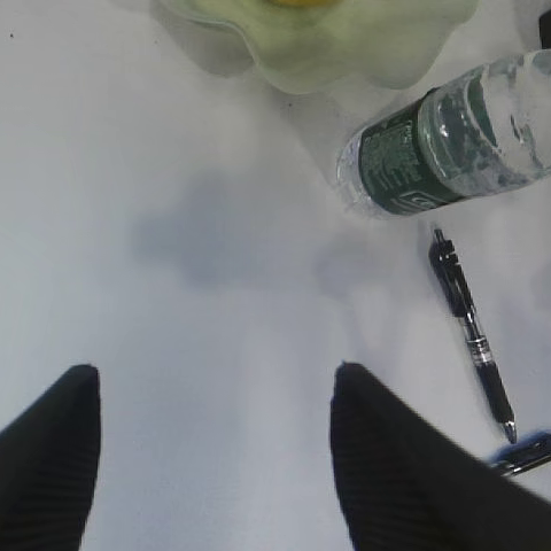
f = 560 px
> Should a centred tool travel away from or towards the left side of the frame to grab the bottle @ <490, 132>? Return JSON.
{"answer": "away from"}
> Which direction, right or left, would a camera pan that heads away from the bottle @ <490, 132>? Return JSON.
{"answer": "left"}
